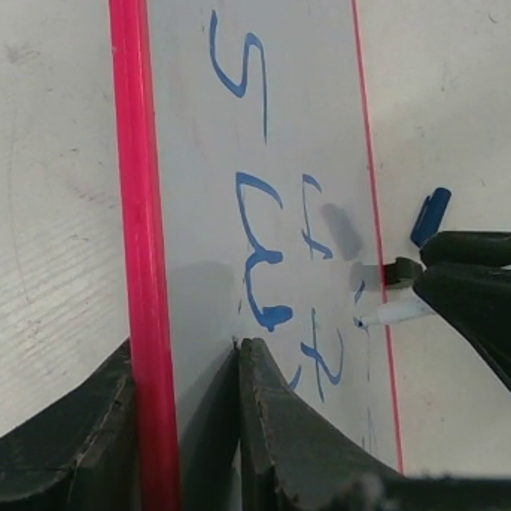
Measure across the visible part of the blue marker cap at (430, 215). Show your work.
Physical size ≈ 4.2 cm
Edge pixels: (419, 245), (442, 187)
Size in pixels = √((442 − 419)² + (245 − 187)²) = 62 px
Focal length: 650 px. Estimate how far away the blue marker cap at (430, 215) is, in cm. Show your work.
Distance = focal length × physical size / size in pixels = 650 × 4.2 / 62 = 44.0 cm
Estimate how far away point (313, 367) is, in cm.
22.7
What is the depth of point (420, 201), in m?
0.42
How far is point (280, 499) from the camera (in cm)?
6.3
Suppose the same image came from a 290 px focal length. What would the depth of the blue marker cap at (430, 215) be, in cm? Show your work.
Distance = focal length × physical size / size in pixels = 290 × 4.2 / 62 = 19.6 cm
